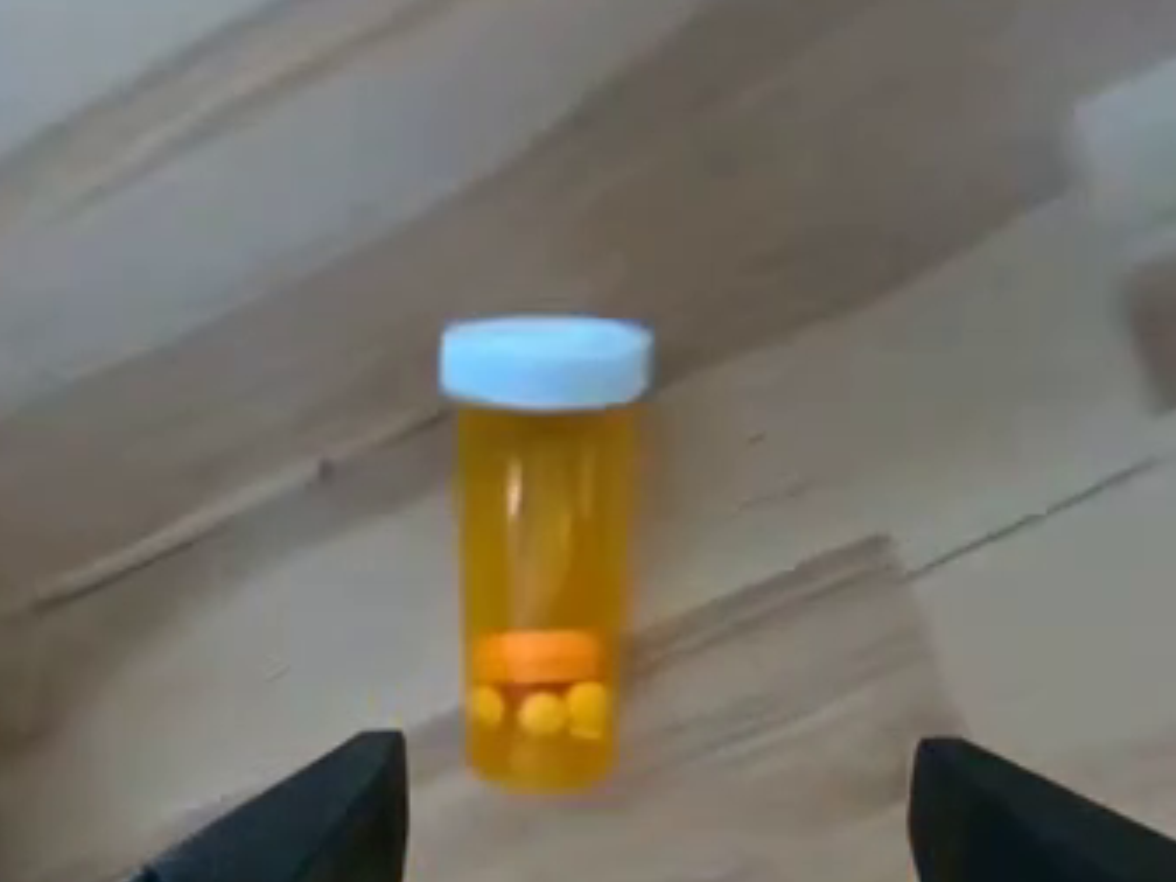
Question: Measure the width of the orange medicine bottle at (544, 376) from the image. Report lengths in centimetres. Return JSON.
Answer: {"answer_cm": 2.3}

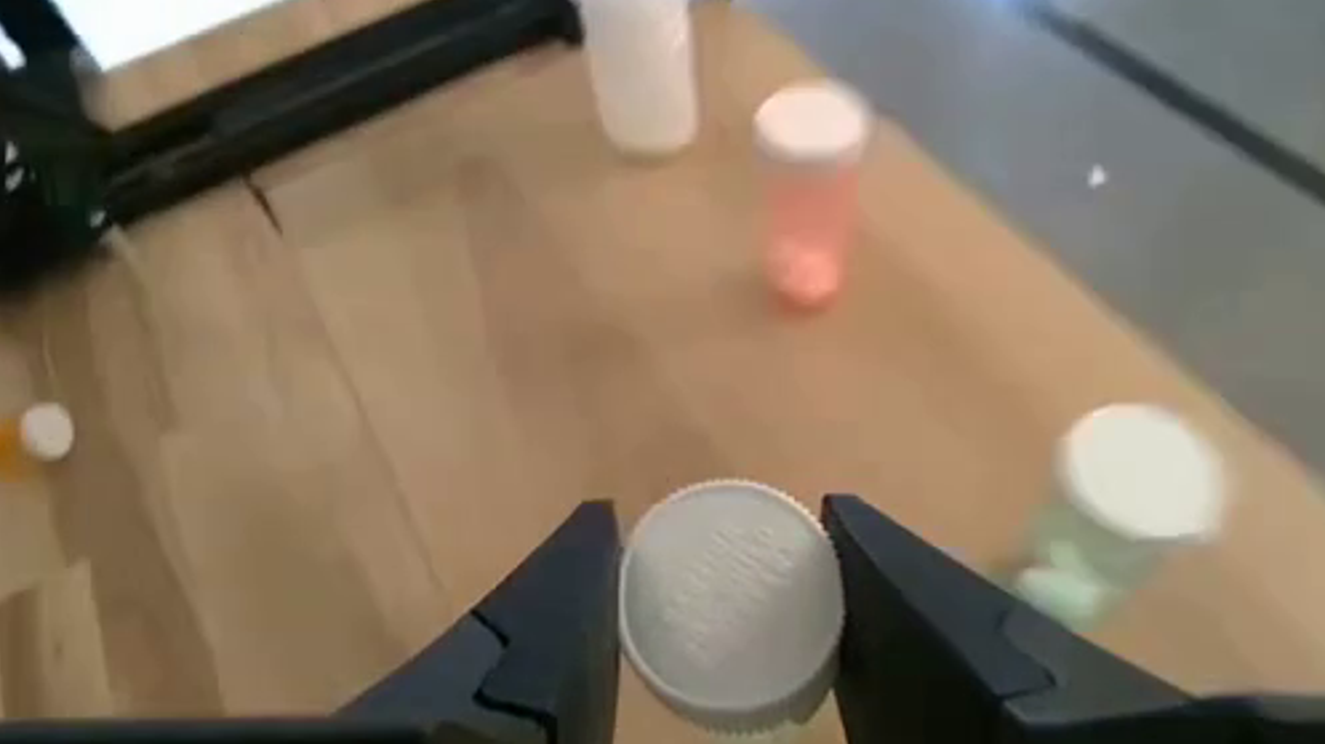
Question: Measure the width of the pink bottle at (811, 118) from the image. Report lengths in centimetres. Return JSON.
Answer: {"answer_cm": 2.3}

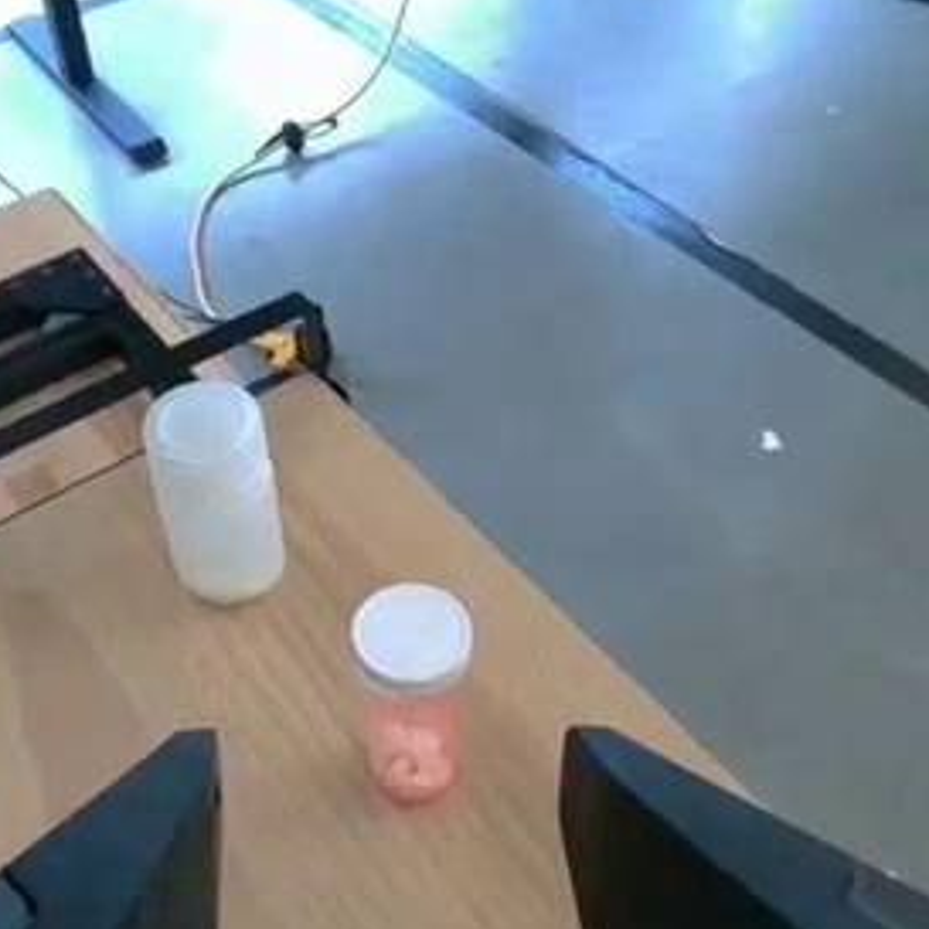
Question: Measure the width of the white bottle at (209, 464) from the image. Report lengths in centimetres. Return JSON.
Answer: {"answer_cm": 3.2}

